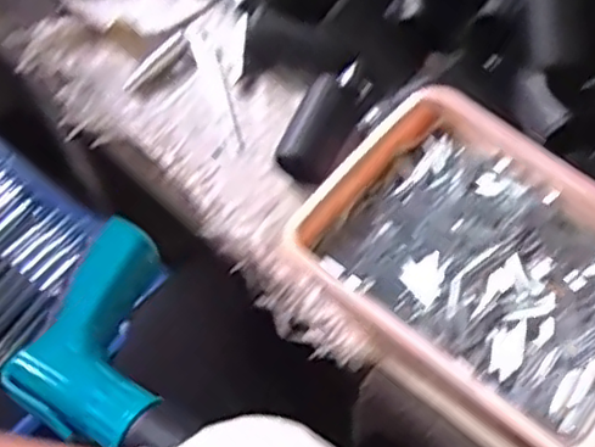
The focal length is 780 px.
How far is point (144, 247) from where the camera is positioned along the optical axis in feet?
1.397

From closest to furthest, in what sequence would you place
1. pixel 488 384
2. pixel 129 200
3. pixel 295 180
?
1. pixel 488 384
2. pixel 295 180
3. pixel 129 200

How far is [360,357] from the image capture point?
0.430m

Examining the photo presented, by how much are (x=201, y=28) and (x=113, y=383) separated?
0.896 feet

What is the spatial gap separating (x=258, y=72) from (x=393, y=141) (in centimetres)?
11.4

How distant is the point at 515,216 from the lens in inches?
17.13

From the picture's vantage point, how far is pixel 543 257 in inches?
17.06

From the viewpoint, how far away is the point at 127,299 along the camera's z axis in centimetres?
41.1

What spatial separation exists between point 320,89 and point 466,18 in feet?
0.322

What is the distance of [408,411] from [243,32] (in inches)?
10.74

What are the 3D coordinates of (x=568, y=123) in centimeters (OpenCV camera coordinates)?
(15.1, -5.5, 42.7)

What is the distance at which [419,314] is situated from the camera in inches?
16.38

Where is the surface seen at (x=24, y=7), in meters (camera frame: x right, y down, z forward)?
(-0.185, -0.146, 0.562)

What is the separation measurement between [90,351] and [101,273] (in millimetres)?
40

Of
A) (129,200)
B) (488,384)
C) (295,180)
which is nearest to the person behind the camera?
(488,384)

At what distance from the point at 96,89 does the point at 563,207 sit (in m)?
0.299

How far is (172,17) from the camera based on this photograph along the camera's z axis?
0.551 meters

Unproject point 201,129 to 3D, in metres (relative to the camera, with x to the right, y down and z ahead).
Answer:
(-0.060, -0.059, 0.506)

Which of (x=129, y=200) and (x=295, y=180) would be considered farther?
(x=129, y=200)

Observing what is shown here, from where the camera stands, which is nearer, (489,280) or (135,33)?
(489,280)

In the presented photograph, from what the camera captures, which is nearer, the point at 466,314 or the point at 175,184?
the point at 466,314

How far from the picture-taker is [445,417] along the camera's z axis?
406mm

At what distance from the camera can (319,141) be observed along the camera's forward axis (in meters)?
0.465
